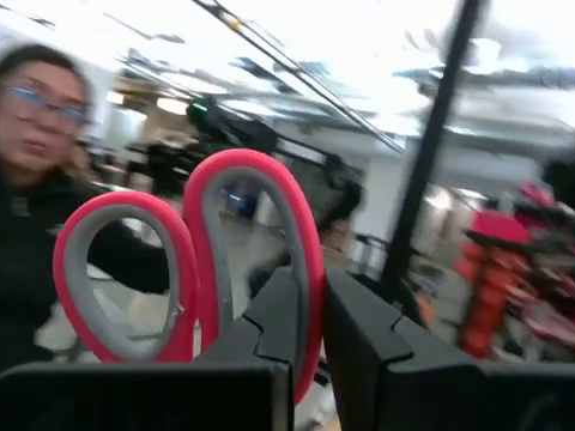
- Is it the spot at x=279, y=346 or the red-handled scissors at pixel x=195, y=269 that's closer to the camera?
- the spot at x=279, y=346
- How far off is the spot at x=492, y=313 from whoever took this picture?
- around 2.31 m
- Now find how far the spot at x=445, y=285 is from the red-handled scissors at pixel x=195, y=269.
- around 2.80 m
